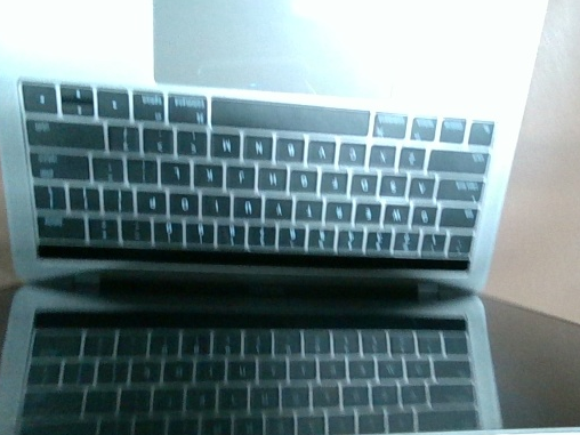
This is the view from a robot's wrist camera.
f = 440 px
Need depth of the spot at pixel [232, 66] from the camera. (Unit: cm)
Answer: 24.5
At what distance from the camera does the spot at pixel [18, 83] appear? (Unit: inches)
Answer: 9.6
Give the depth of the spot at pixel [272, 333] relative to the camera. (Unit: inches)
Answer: 7.5
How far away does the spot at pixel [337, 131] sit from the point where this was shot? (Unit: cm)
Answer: 26.0
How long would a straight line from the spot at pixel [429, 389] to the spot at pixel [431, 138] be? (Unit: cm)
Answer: 16.4
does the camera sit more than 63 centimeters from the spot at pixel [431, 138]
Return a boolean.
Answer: false
